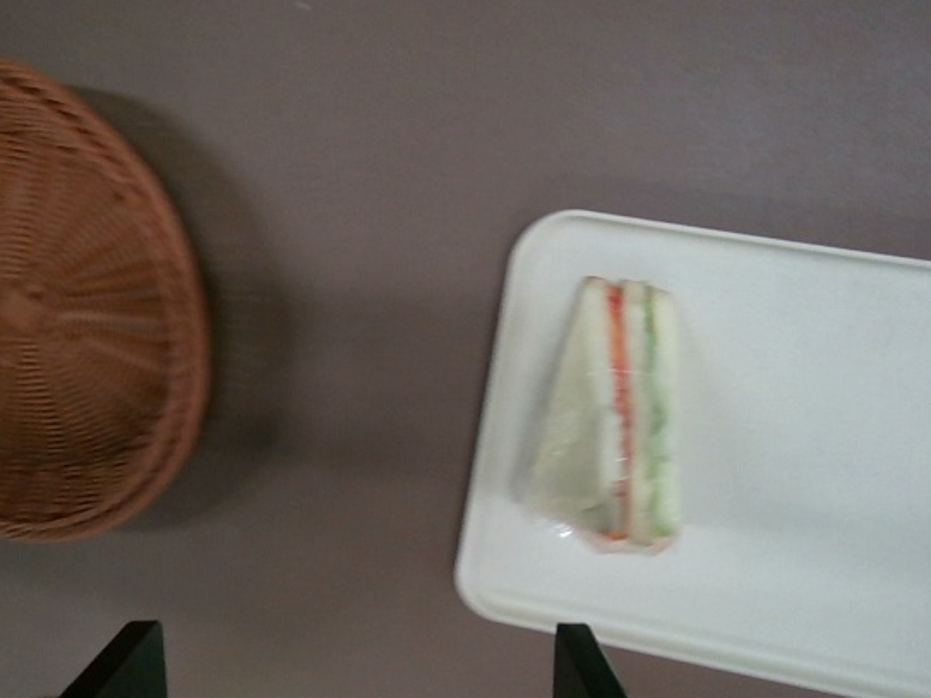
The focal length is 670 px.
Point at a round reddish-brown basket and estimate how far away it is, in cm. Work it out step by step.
Position in the image: (16, 288)
Edge pixels: (36, 72), (36, 539)
Span in pixels = 539 − 72 = 467 px
True span ≈ 28.0 cm
Distance from the camera = focal length × true span / span in pixels = 670 × 28.0 / 467 = 40.2 cm
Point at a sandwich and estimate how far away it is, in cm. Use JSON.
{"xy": [614, 417], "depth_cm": 33.6}
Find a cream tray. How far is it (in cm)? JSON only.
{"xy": [820, 479], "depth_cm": 38.9}
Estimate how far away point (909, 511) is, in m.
0.386
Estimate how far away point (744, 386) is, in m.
0.380
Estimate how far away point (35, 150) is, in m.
0.399
